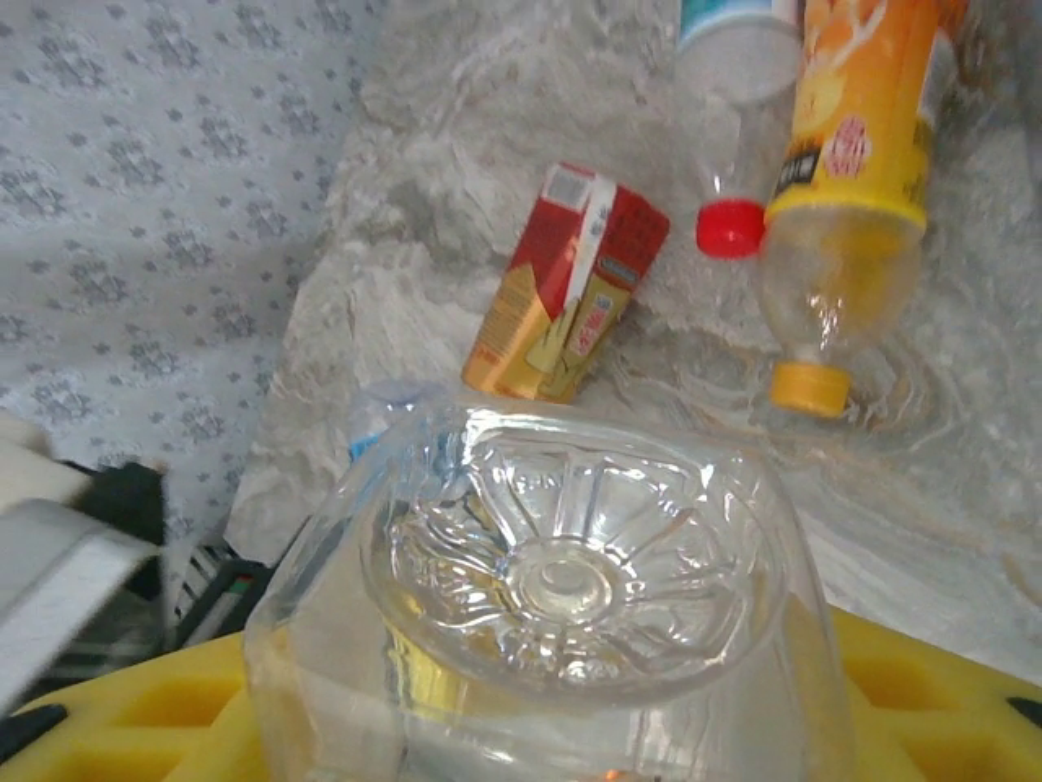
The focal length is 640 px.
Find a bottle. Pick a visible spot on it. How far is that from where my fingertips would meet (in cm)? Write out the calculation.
Where the fingertips would meet: at (530, 632), depth ~ 9.3 cm
Bottle: at (849, 207), depth ~ 24.8 cm
Forward = object depth - fingertip depth = 24.8 - 9.3 = 15.5 cm
Right of the fingertips ~ 12.7 cm
Down from the fingertips ~ -10.8 cm
Straight-line distance = sqrt(forward**2 + right**2 + down**2) = sqrt(15.5**2 + 12.7**2 + (-10.8)**2) = 22.8 cm
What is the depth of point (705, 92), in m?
0.319
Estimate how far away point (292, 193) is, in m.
0.691
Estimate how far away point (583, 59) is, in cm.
44.6
